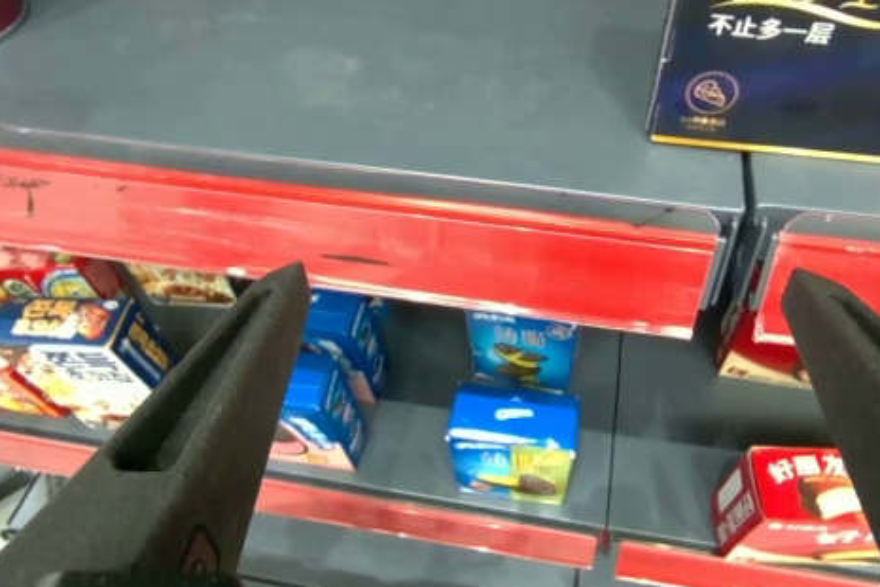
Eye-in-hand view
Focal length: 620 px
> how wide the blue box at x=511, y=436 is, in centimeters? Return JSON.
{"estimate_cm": 9.9}
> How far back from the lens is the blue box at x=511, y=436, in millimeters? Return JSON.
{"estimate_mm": 473}
